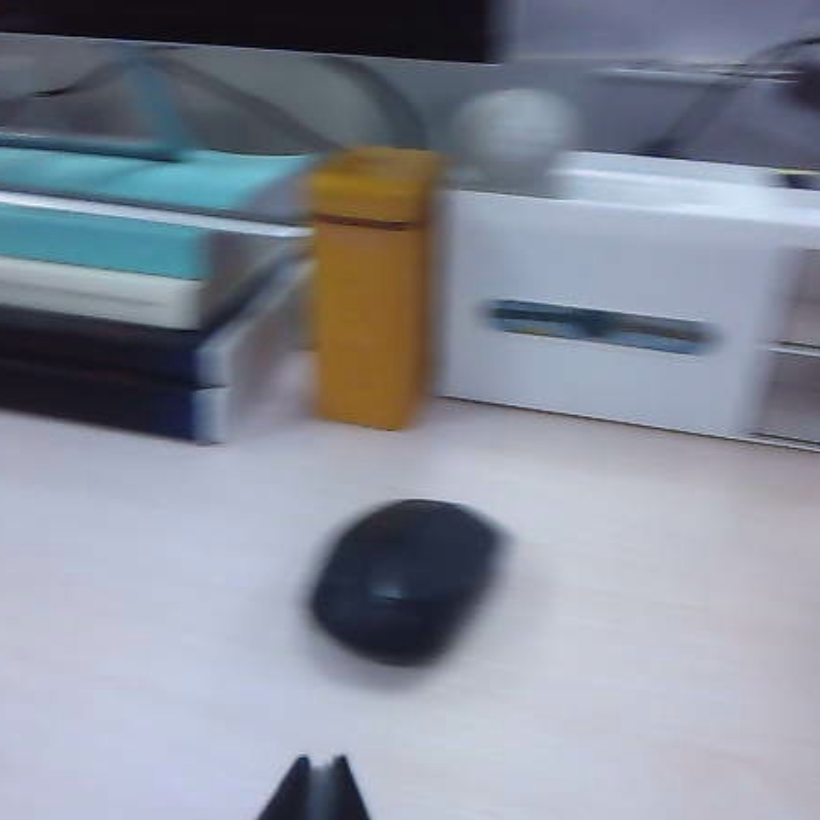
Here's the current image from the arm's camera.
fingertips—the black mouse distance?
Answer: The black mouse lies roughly 214 mm from the fingertips.
